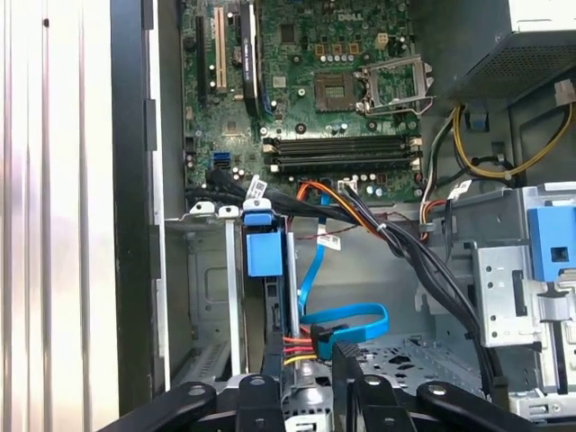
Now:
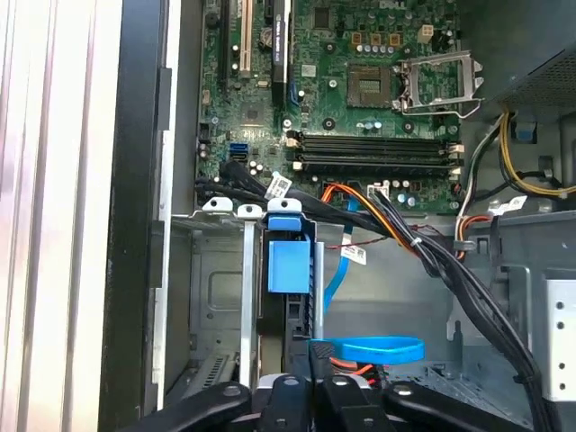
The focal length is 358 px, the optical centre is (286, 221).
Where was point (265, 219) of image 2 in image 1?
[242, 216]
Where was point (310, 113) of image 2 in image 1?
[283, 120]
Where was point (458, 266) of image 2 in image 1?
[418, 246]
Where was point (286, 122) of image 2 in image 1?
[262, 130]
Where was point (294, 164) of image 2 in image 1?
[272, 167]
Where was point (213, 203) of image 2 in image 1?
[198, 207]
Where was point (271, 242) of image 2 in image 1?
[248, 236]
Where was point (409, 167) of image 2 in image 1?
[373, 162]
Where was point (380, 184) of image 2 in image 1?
[349, 178]
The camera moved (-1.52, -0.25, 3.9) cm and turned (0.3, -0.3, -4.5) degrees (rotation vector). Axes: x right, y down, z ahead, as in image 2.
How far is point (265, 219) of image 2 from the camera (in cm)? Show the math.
Match in image 1: (242, 216)
Lens distortion: small
Without the rotation = (242, 216) rotated by (-0.3, 0.3, 4.5) degrees = (244, 215)
Shift in x = 244 - 265 = -21 px
Pixels from centre = 244 - 286 = -42 px
Depth = (focal length · move right - pixels from centre · move ahead) / shift = (358 · (-1.52) - (-42) · 3.9) / (-21) = (-544.16 - (-163.8)) / (-21) = -380.36 / (-21) = 18.1 cm
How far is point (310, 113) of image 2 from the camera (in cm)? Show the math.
Match in image 1: (283, 120)
Lens distortion: small
Without the rotation = (283, 120) rotated by (-0.3, 0.3, 4.5) degrees = (293, 122)
Shift in x = 293 - 310 = -17 px
Pixels from centre = 293 - 286 = 7 px
Depth = (focal length · move right - pixels from centre · move ahead) / shift = (358 · (-1.52) - 7 · 3.9) / (-17) = (-544.16 - 27.3) / (-17) = -571.46 / (-17) = 33.6 cm
